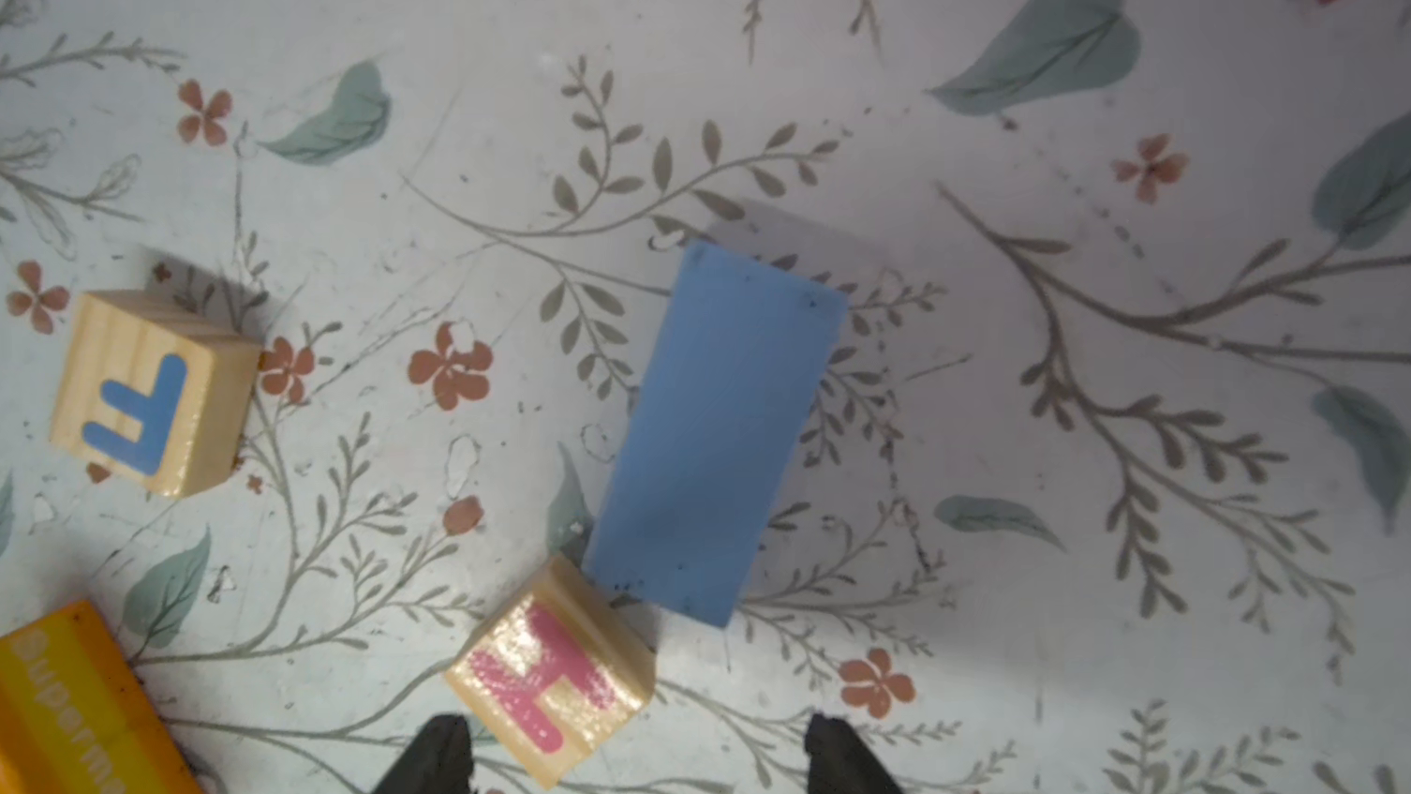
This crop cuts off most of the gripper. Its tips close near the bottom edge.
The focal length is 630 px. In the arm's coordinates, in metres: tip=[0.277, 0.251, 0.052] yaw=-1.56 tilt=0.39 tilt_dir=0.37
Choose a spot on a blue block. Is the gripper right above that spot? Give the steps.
Blue block: at (713, 432)
Spot straight below the gripper: (654, 653)
Gap right in the image: about 0.011 m
Gap up in the image: about 0.043 m
Image right, in the arm's axes = (cos(yaw), sin(yaw)) = (cos(-1.56), sin(-1.56)) = (0.011, -1.000)
Image up, in the arm's axes = (-sin(yaw), cos(yaw)) = (1.000, 0.011)
Move = gap right * image right + gap up * image up = 0.011 * (0.011, -1.000) + 0.043 * (1.000, 0.011) = (0.043, -0.011) m
New position = tip + move = (0.277, 0.251) + (0.043, -0.011) = (0.320, 0.240) m
Length of the move = sqrt(0.043^2 + (-0.011)^2) = 0.044 m
Lined up (within 0.02 m)? 0.044 >= 0.02, so no
